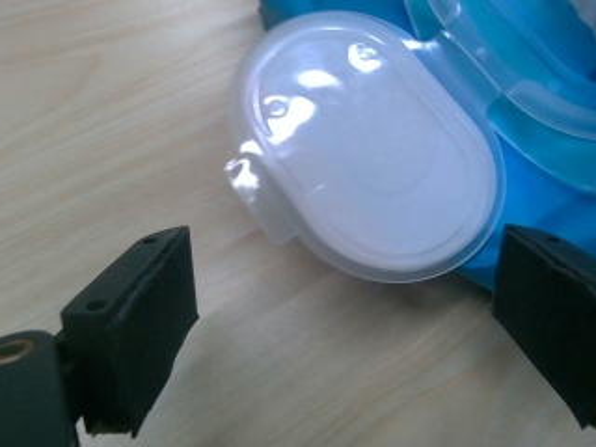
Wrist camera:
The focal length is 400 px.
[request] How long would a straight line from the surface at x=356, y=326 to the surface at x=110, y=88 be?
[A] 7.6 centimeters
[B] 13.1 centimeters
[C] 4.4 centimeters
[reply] [B] 13.1 centimeters
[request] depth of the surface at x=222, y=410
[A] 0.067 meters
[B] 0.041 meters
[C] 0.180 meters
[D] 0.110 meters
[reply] [D] 0.110 meters
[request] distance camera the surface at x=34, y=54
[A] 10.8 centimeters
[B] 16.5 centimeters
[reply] [B] 16.5 centimeters
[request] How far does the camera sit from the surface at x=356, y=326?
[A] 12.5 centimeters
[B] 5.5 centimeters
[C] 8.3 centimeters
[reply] [A] 12.5 centimeters
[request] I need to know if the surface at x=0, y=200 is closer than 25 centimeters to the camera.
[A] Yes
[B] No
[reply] [A] Yes
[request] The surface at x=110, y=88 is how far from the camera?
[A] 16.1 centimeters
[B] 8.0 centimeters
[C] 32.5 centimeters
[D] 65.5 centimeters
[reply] [A] 16.1 centimeters
